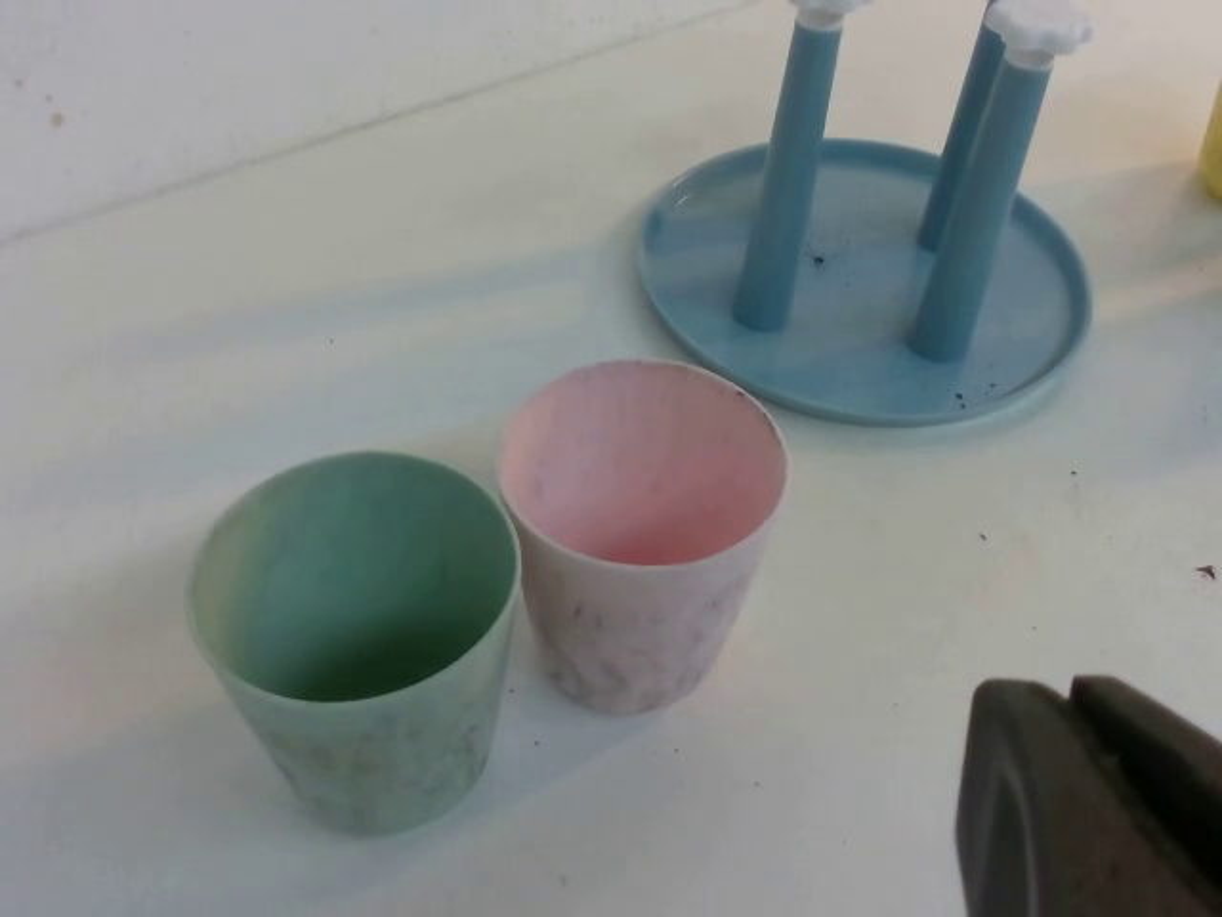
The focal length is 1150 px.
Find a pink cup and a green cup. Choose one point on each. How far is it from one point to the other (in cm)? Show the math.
Pink cup: at (642, 467), depth ≈ 34.4 cm
Green cup: at (354, 597), depth ≈ 32.6 cm
Difference across the image ≈ 9.0 cm
Depth difference = 34.4 - 32.6 = 1.8 cm
Total distance = sqrt(difference across the image^2 + depth difference^2) = sqrt(9.0^2 + 1.8^2) = 9.2 cm
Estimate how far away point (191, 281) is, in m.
0.481
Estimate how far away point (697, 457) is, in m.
0.336
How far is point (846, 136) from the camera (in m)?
0.584
